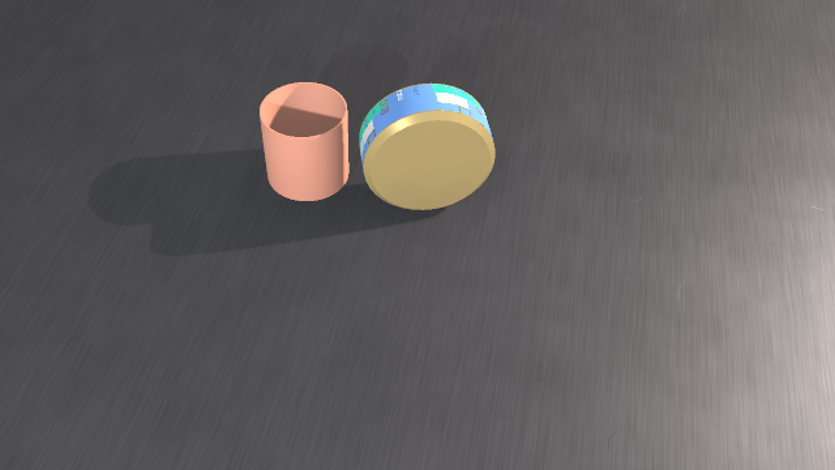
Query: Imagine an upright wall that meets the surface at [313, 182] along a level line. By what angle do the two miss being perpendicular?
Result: 89°.
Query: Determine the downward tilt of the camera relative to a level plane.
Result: 47°.
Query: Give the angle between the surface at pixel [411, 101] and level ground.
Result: 15°.
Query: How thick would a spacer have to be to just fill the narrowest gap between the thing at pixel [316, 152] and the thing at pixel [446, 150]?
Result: 10 millimetres.
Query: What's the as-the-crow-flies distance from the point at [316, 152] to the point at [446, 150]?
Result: 84 millimetres.
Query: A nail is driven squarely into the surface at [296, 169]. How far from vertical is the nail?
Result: 89°.
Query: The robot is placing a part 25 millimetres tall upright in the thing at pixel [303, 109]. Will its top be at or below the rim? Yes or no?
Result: Yes.
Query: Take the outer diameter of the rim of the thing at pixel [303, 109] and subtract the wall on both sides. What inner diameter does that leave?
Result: 54 millimetres.
